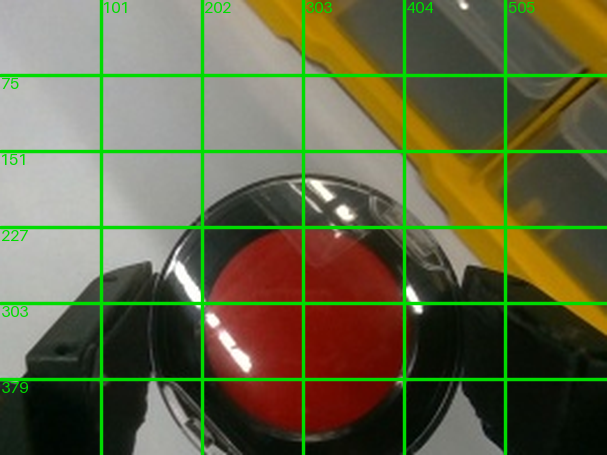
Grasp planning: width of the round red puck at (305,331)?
Approximately 3.5 cm.
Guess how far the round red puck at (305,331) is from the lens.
Approximately 8.5 cm.
